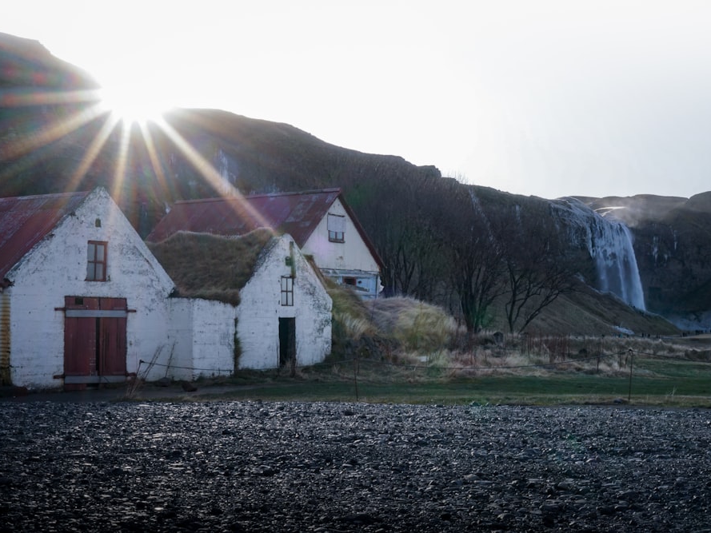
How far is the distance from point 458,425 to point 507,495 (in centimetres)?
574

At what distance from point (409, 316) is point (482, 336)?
445 cm

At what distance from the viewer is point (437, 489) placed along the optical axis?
9.96 meters

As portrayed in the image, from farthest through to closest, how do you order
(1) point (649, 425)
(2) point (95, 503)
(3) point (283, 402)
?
1. (3) point (283, 402)
2. (1) point (649, 425)
3. (2) point (95, 503)

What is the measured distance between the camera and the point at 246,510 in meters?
8.79

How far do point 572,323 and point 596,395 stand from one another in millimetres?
53459

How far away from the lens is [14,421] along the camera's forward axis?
15.1m

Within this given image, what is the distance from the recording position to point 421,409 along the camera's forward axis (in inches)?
726

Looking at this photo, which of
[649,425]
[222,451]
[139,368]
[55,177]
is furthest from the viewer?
[55,177]

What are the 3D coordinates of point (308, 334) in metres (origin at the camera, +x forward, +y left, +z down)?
(31.86, 1.56, 2.25)

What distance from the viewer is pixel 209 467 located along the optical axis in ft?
35.8

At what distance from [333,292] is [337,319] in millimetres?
3333

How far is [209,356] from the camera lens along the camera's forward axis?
27904mm

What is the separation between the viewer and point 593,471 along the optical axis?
37.3 ft

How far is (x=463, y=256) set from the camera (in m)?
57.1

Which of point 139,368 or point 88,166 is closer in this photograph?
point 139,368

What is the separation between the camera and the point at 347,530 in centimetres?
820

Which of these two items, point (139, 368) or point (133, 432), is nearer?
point (133, 432)

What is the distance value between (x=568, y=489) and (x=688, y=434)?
561 cm

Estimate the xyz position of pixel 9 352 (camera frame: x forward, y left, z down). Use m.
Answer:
(23.28, 8.42, 2.10)

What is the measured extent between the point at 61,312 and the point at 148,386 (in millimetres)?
3208

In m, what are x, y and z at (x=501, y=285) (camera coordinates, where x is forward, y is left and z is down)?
(72.64, -11.03, 1.45)

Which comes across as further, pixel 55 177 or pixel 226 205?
pixel 55 177
